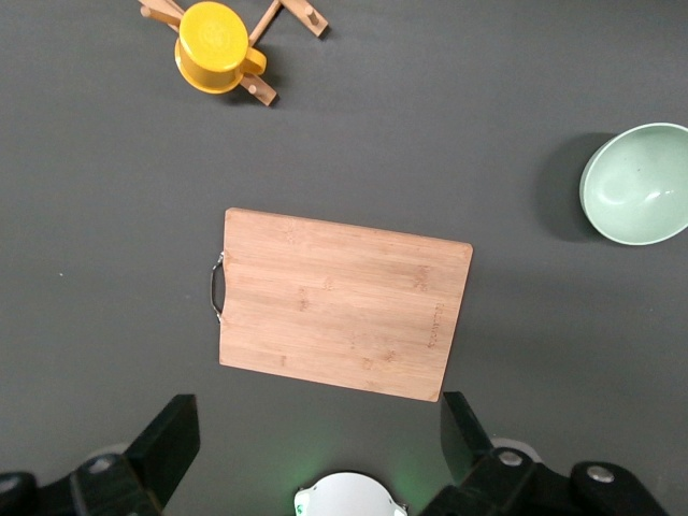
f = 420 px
Q: Work out how far pixel (x=37, y=154) is from the camera's viewpoint.
A: 22.5 inches
Q: Work out how far pixel (x=183, y=390) is from the camera's viewpoint.
A: 25.8 inches
Q: Where along the depth axis is pixel (x=421, y=436), counting from the camera?
A: 25.0 inches
Q: Quick one: pixel (x=633, y=238) nearer the lens than pixel (x=518, y=446)?
A: yes
Q: What distance separates pixel (x=377, y=323) from the camera?
A: 22.9 inches
Q: How far off is pixel (x=8, y=201) from whoever took this picture?
A: 23.4 inches
